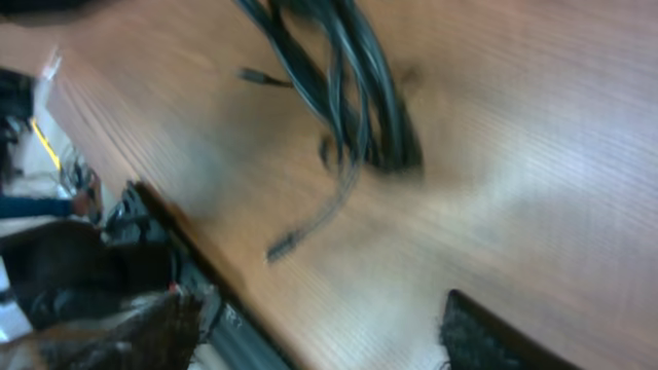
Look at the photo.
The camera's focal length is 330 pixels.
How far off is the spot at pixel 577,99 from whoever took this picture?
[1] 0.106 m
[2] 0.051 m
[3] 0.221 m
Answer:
[3]
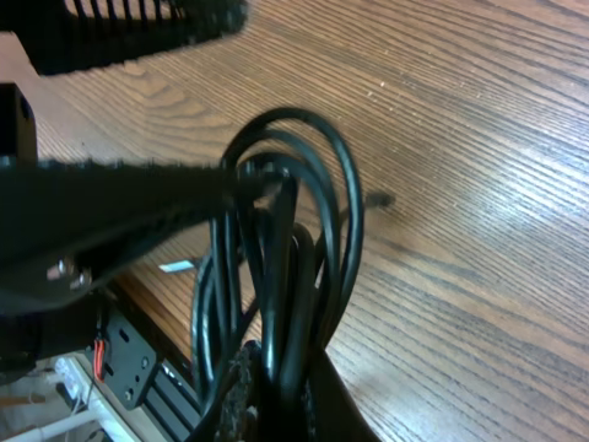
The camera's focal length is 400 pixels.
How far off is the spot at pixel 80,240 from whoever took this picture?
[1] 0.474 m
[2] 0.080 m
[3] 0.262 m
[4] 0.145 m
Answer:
[2]
